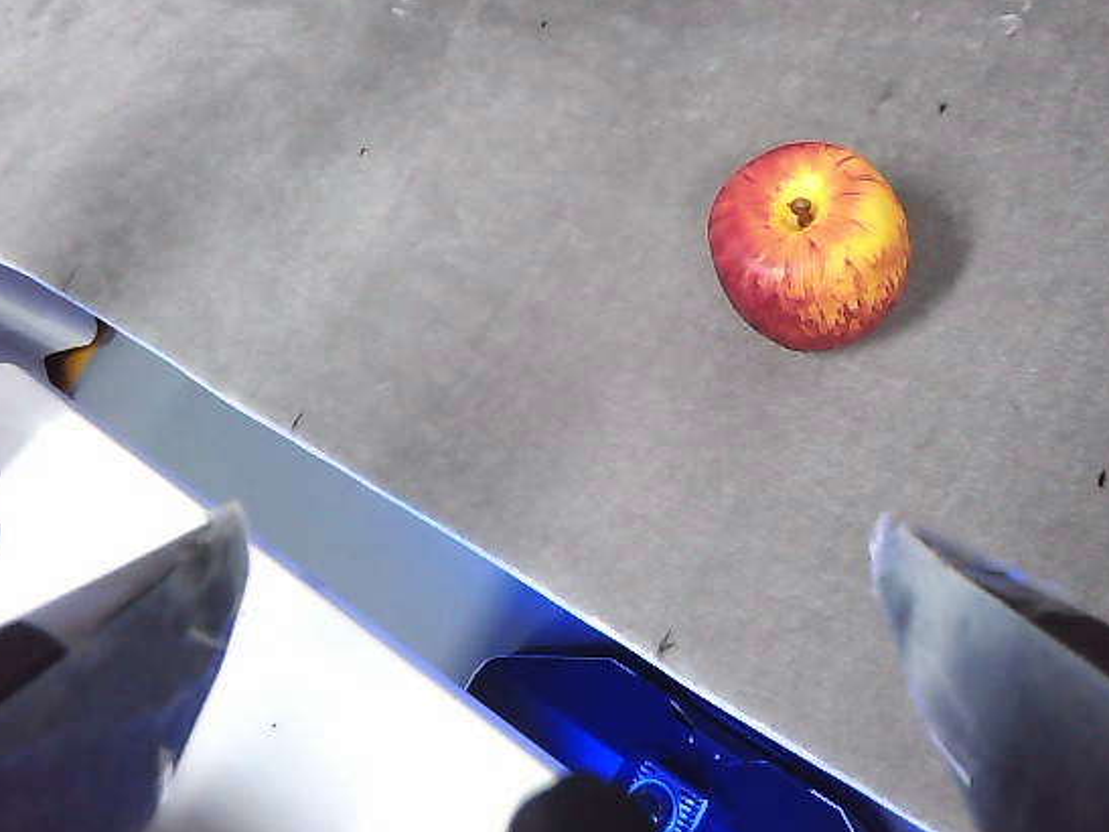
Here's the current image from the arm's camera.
Prompt: What's the camera depth reading for the apple near (x=809, y=244)? No need to be exact.
Response: 12 inches.

